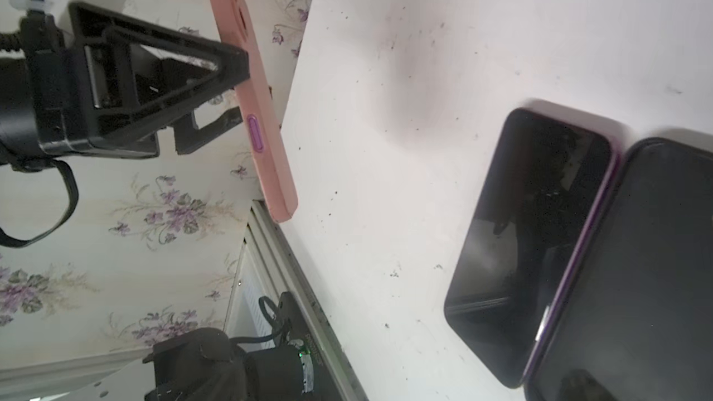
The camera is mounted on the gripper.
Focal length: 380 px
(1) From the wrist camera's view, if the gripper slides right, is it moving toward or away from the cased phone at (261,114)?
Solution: Away from.
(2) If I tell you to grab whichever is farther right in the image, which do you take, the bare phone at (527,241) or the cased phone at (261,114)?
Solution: The bare phone.
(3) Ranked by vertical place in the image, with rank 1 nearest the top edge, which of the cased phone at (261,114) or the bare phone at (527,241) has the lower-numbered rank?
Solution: The cased phone.
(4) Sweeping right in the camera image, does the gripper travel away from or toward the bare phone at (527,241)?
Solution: Toward.
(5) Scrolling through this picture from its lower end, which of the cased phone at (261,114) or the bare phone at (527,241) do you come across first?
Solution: The bare phone.
